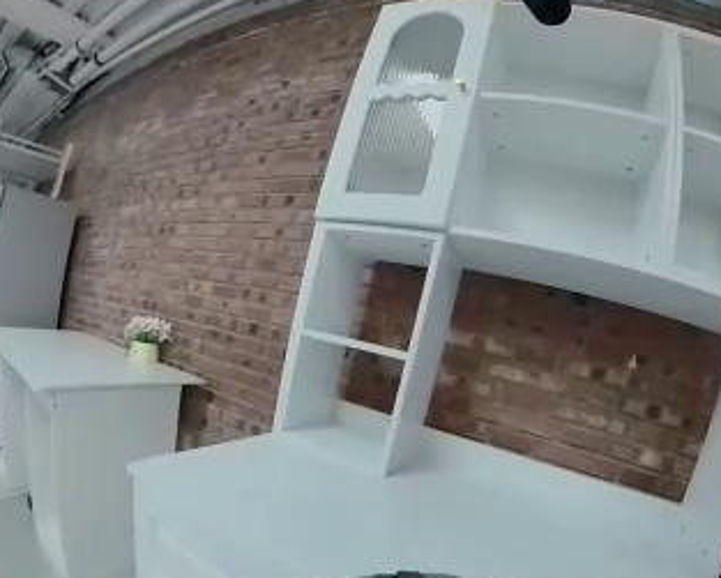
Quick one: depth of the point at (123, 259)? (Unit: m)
1.698 meters
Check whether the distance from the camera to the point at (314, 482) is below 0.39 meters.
No
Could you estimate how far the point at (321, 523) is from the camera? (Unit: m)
0.403 meters
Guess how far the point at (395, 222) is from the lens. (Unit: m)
0.707 meters
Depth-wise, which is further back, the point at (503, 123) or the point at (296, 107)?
The point at (296, 107)
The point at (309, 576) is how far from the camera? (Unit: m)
0.287 meters
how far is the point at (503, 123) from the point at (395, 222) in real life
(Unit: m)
0.357 meters
